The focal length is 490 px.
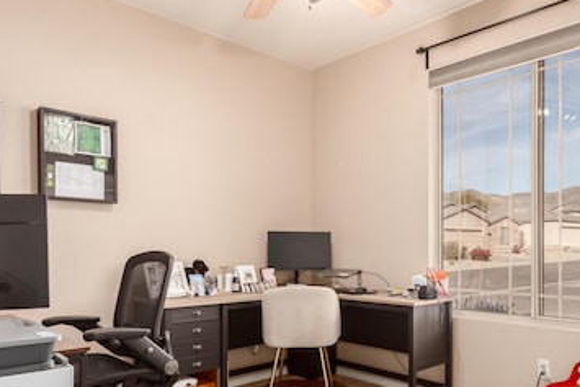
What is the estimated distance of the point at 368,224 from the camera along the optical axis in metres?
4.21

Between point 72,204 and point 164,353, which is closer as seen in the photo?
point 164,353

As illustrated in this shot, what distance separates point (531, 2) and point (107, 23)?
287 centimetres

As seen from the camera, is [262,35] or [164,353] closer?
[164,353]

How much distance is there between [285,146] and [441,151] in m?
1.49

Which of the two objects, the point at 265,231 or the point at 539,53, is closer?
the point at 539,53

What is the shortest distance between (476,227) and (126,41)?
2857mm

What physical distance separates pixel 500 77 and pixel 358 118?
129 cm

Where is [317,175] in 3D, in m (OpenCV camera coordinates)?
(0.28, -0.16, 4.77)

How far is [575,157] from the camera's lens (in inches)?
119

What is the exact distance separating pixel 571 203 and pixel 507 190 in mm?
451

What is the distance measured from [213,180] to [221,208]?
0.77 ft

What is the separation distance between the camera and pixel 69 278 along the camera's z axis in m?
3.27

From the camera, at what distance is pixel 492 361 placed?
3184 mm

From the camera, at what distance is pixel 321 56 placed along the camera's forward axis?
462 centimetres

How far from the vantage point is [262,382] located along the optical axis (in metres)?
4.10

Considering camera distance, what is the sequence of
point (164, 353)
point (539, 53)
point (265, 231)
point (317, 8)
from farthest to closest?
point (265, 231) → point (317, 8) → point (539, 53) → point (164, 353)

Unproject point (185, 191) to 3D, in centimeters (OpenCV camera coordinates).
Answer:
(-80, 1, 394)

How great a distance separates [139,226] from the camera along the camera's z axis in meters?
3.65

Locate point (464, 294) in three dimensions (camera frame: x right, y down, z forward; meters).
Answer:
(1.33, 0.77, 3.55)

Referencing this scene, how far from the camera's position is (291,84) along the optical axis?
477 centimetres

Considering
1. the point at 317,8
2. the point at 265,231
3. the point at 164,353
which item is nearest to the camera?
the point at 164,353

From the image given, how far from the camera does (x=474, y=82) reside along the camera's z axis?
3645 millimetres
